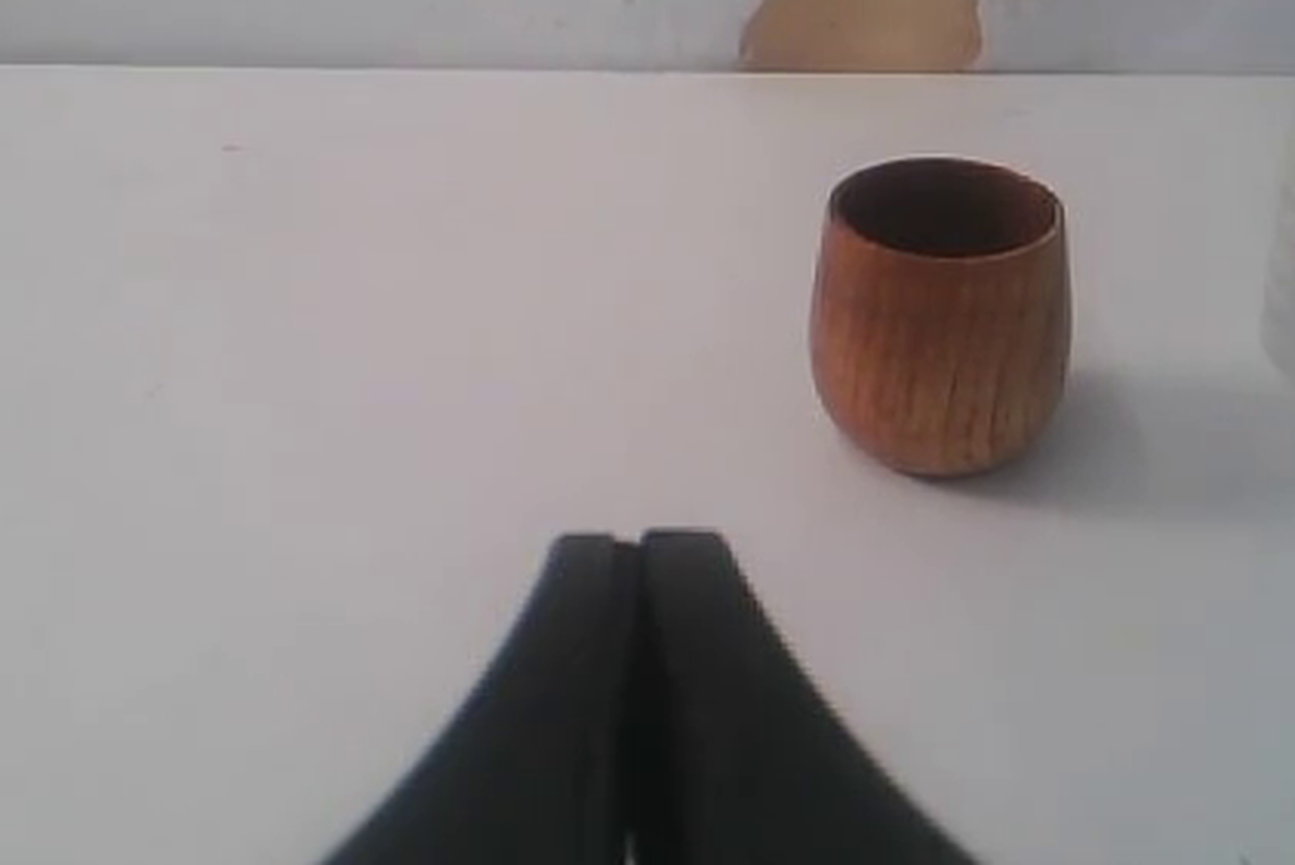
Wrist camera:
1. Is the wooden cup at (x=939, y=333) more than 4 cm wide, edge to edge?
Yes.
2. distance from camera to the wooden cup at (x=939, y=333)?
About 41.6 cm.
